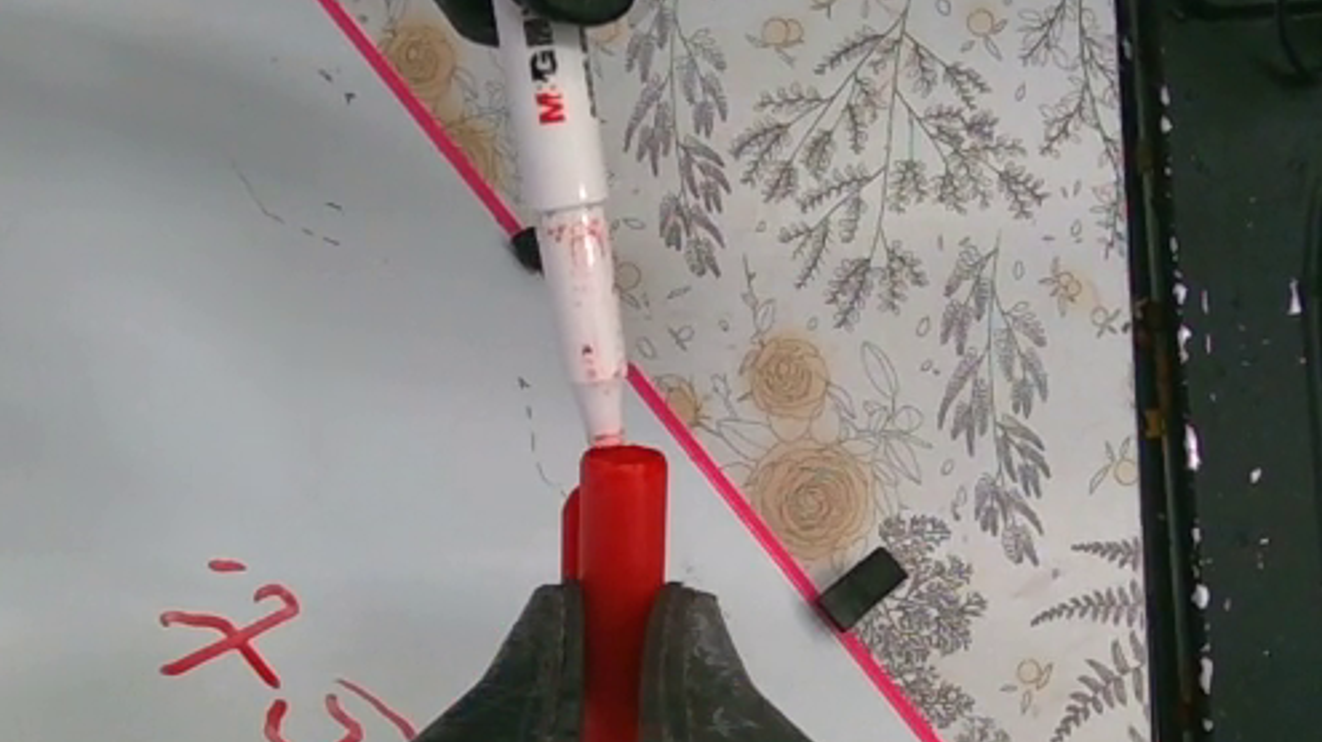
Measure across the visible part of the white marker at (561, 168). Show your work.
Real span: about 5.0 cm
Edges: (539, 19), (603, 441)
Apparent span = sqrt((603 - 539)^2 + (441 - 19)^2) = 427 px
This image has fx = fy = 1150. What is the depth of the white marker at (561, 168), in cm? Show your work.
Depth = focal length * real span / apparent span = 1150 * 5.0 / 427 = 13.5 cm
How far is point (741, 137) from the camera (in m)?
0.40
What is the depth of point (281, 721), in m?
0.26
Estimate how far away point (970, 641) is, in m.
0.38
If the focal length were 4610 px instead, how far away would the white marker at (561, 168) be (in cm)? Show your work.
Depth = focal length * real span / apparent span = 4610 * 5.0 / 427 = 54.0 cm
